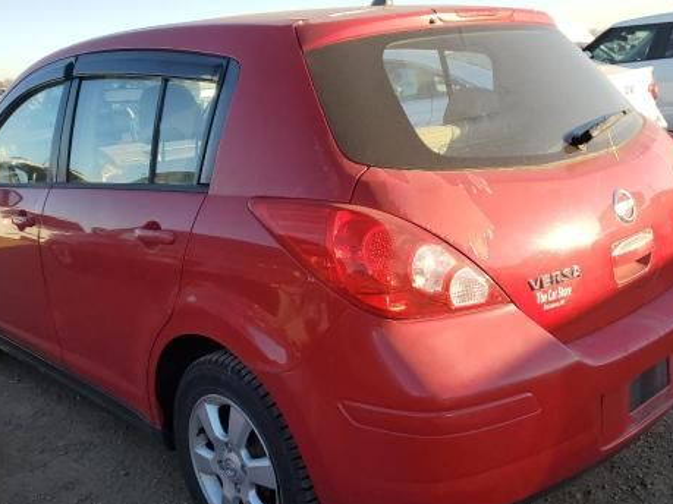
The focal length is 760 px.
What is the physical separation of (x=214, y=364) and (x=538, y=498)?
3.16 feet

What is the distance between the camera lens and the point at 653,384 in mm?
2215

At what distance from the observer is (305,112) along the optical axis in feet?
6.66

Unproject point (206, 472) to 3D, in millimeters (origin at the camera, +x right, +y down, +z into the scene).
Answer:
(-426, 721, 2430)

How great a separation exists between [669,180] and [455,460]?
1232mm

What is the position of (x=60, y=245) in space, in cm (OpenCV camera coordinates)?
(-106, -3, 287)

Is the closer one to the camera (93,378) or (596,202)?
(596,202)

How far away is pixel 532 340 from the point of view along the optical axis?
1888 mm

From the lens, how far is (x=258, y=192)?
2069 millimetres

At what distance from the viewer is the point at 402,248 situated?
5.97 feet

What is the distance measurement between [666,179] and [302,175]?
1.21 meters

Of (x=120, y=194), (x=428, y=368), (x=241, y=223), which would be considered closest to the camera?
(x=428, y=368)

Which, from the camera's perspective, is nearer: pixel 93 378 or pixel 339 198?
pixel 339 198

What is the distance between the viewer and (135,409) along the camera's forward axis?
2707 mm

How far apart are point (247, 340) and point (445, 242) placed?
603 mm

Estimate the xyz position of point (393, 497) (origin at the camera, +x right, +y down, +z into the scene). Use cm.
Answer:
(14, 61, 186)

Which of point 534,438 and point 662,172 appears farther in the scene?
point 662,172

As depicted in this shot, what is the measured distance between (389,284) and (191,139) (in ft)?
3.00

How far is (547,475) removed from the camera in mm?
1938

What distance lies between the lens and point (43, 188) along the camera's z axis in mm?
3057

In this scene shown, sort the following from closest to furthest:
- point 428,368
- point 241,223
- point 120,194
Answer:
point 428,368, point 241,223, point 120,194

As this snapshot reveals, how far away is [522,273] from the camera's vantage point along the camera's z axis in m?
1.92

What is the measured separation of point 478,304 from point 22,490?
207 centimetres
